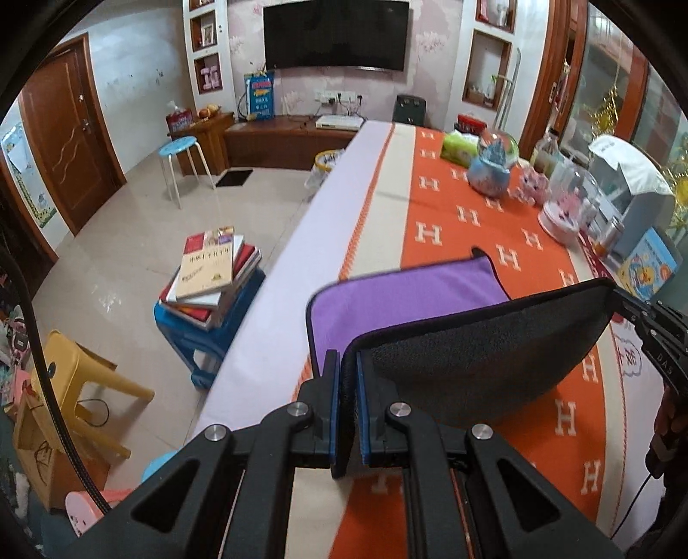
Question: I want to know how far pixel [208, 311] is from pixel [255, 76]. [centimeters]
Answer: 216.4 centimeters.

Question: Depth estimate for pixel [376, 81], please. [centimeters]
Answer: 154.2 centimeters.

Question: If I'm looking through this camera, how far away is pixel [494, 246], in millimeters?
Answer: 404 millimeters.

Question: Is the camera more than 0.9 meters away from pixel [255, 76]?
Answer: Yes.

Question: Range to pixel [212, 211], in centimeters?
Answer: 165.0 centimeters.

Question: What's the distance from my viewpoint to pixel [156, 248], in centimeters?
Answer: 143.9 centimeters.

